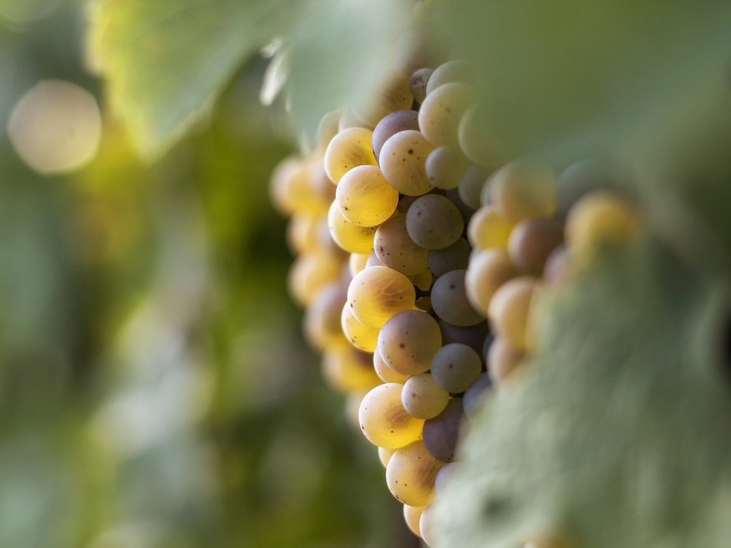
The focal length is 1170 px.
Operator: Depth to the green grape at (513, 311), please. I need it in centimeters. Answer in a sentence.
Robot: The camera is 23.4cm from the green grape at (513, 311).
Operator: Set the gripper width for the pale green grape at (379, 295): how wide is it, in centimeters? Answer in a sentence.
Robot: It measures about 1.4cm.
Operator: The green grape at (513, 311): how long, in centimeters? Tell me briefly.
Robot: 1.3cm or so.
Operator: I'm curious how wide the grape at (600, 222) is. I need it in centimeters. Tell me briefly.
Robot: roughly 1.4cm
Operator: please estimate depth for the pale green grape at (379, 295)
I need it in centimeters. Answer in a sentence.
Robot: Its depth is about 24.3cm.
